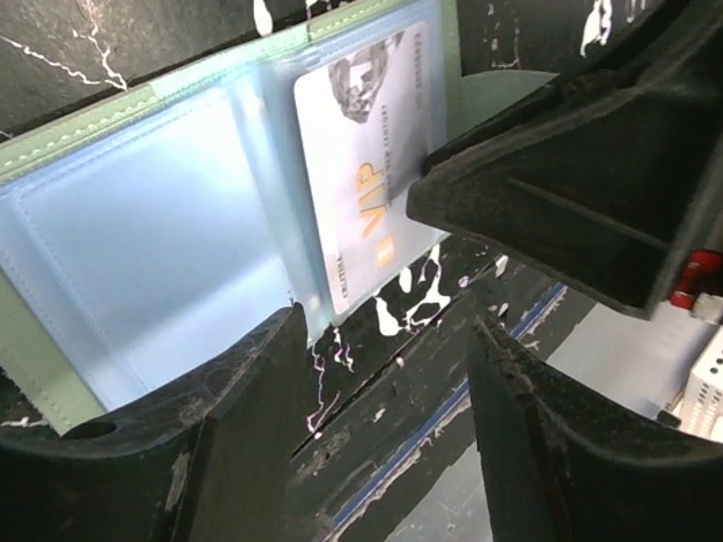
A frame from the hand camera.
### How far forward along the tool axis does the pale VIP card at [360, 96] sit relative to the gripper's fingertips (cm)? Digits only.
6.0

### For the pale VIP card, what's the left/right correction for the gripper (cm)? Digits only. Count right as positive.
-0.7

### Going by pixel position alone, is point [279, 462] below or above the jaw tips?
below

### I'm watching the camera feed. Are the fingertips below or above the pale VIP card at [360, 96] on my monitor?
below

